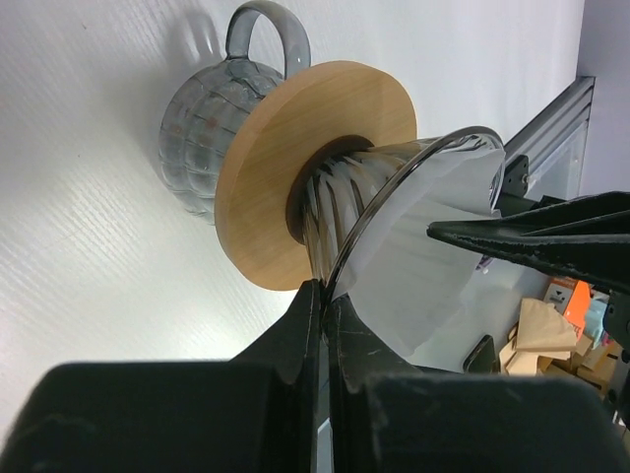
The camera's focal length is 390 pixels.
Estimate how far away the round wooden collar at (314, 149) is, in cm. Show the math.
Physical size ≈ 10.2 cm
Edge pixels: (232, 261), (375, 69)
Size in the image = sqrt((375 - 232)^2 + (261 - 69)^2) = 239 px
Distance from the camera = focal length * physical size / size in the image = 390 * 10.2 / 239 = 16.6 cm
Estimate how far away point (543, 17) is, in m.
0.465
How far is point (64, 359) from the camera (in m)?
0.247
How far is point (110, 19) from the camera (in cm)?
20.0
